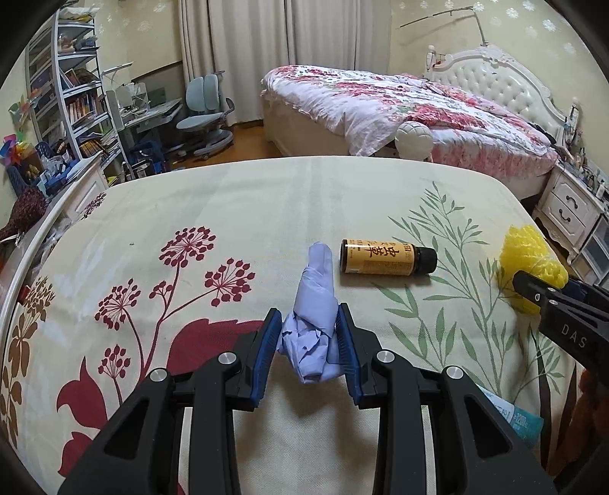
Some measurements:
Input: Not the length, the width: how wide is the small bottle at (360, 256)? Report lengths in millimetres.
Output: ~22 mm
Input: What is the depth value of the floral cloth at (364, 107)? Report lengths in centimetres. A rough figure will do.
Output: ~54 cm
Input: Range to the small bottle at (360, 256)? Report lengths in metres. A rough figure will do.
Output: ~0.15 m
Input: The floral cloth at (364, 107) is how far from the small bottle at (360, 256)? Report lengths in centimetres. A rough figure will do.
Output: ~58 cm
